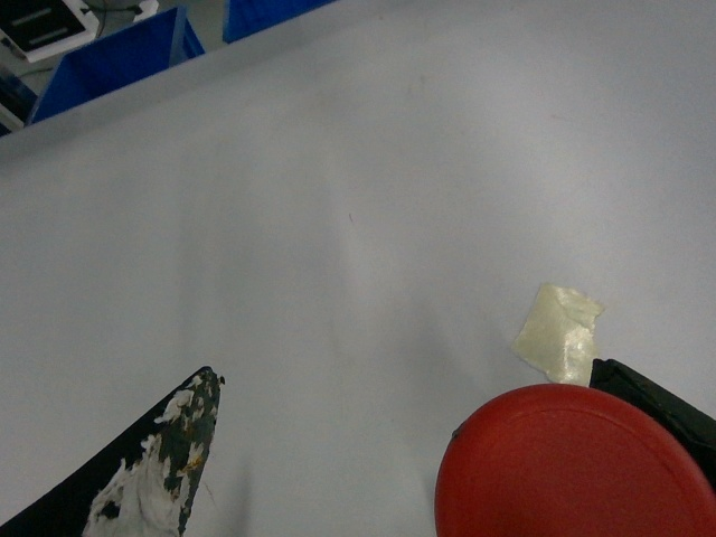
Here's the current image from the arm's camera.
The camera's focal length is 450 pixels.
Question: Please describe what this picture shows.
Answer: A pale, mostly bare work surface is seen from above, with two dark gripper fingers, a rounded red object and a yellowish scrap near the bottom, and blue bins beyond the far edge.

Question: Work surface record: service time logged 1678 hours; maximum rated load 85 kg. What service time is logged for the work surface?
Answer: 1678 hours

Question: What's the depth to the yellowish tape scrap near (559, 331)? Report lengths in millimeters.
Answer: 141 mm

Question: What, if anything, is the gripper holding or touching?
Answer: Possibly a rounded red object, by the right finger

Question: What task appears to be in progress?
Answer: Unclear; possibly handling a red object

